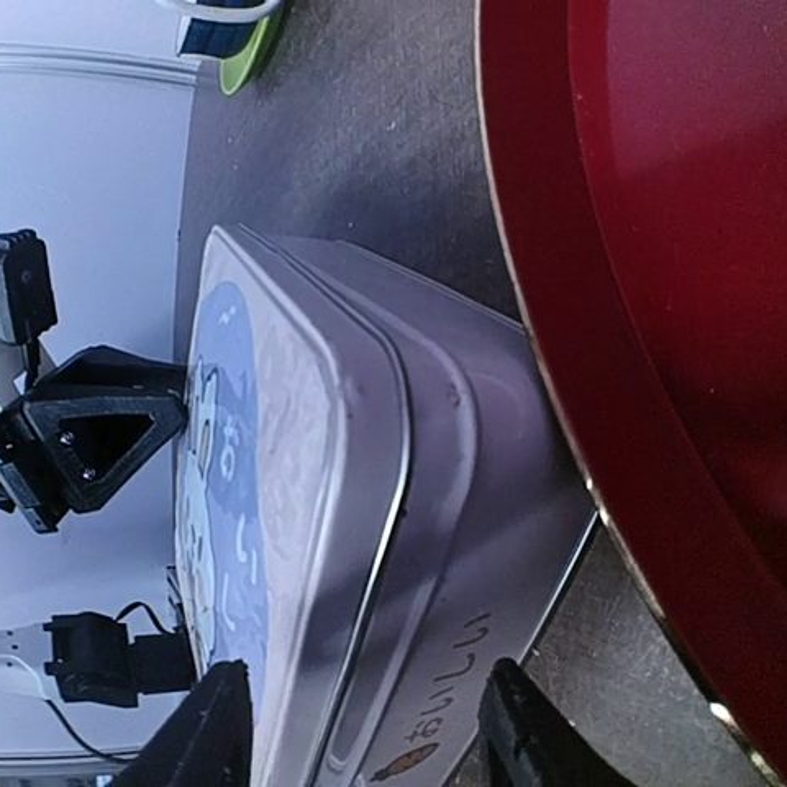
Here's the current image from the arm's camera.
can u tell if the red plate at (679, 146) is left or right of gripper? Right
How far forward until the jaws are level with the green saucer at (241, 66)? Roughly 38.4cm
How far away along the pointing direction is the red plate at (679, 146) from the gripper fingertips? Roughly 4.5cm
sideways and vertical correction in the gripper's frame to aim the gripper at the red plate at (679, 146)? Right by 6.6cm / up by 9.5cm
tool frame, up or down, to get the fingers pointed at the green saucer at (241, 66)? Up
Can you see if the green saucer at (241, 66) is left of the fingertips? Yes
